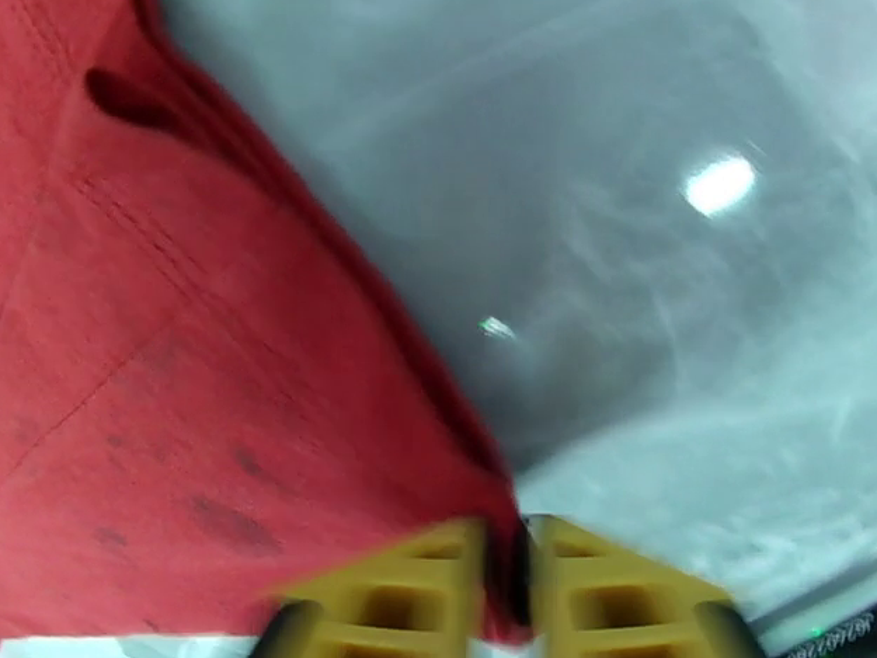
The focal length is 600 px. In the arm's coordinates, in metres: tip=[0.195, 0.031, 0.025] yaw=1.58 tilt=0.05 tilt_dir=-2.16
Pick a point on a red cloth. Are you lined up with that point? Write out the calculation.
Red cloth: at (190, 407)
Where the gripper would land: (521, 466)
Offset right in the image ≈ -0.065 m
Offset up in the image ≈ 0.011 m
Image right, in the arm's axes = (cos(yaw), sin(yaw)) = (cos(1.58), sin(1.58)) = (-0.009, 1.000)
Image up, in the arm's axes = (-sin(yaw), cos(yaw)) = (-1.000, -0.009)
Move = offset right · image right + offset up · image up = -0.065 · (-0.009, 1.000) + 0.011 · (-1.000, -0.009) = (-0.010, -0.065) m
New position = tip + move = (0.195, 0.031) + (-0.010, -0.065) = (0.185, -0.034) m
Distance to move = √((-0.010)² + (-0.065)²) = 0.066 m
Lined up (within 0.02 m)? 0.066 ≥ 0.02, so no
